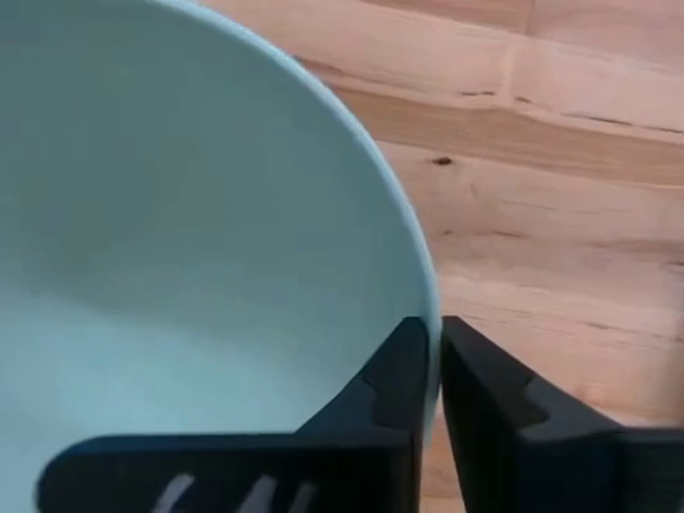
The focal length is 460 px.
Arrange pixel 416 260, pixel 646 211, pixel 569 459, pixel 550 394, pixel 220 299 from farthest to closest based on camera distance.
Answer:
pixel 646 211, pixel 220 299, pixel 416 260, pixel 550 394, pixel 569 459

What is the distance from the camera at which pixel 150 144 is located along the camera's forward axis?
4.87 inches

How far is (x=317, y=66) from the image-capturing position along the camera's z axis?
0.165 metres

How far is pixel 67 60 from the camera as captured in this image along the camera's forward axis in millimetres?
112

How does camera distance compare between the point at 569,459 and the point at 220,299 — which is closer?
the point at 569,459

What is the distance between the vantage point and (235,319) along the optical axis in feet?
0.454

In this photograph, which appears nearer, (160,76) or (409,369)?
(409,369)

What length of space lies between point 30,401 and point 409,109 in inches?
5.87

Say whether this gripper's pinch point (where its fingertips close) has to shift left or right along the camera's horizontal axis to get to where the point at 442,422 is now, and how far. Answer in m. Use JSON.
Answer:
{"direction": "right", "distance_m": 0.020}

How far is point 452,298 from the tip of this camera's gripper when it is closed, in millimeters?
74

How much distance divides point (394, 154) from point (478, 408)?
0.116 m

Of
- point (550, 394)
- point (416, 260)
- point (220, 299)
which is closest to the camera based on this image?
point (550, 394)

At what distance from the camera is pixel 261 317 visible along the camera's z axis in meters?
0.135

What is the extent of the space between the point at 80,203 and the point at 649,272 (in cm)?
19.7

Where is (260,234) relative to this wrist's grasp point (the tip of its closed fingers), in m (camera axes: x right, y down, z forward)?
(-0.043, -0.025, 0.019)

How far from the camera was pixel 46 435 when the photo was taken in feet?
0.464

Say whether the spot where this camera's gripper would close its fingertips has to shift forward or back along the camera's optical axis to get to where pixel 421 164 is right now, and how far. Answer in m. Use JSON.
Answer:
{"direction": "forward", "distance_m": 0.062}

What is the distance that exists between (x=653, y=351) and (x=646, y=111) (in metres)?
0.095

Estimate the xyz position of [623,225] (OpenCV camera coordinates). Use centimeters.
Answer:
(10.8, -1.2, 16.8)

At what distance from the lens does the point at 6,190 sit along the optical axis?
0.132 metres

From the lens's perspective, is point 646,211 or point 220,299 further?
point 646,211

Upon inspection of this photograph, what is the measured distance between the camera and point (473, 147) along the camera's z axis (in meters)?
0.167

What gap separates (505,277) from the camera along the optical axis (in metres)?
0.175

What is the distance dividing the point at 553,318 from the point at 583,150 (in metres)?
0.066

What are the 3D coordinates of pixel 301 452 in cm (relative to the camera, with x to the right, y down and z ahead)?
(-0.3, 1.5, 3.6)

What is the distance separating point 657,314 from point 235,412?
162mm

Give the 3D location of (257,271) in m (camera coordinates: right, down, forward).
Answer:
(-0.023, 0.004, 0.131)
